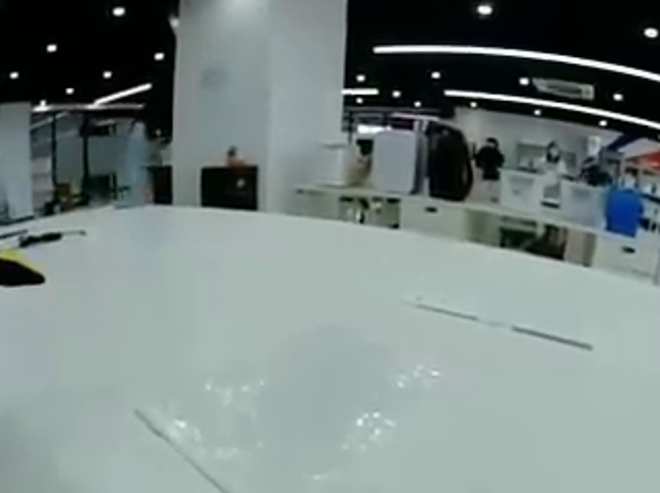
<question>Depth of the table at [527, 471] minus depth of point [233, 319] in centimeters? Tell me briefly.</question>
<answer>Around -27.3 cm, I think.</answer>
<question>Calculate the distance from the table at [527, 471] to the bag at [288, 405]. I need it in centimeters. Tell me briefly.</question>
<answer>roughly 20.4 cm</answer>
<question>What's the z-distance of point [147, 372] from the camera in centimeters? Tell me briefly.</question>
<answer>Somewhere near 38.6 cm.</answer>
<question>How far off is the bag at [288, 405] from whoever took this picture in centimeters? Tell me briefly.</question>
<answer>I'd estimate 34.9 cm.</answer>
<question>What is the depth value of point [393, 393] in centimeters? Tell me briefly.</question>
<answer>Point [393, 393] sits about 37.8 cm away.</answer>
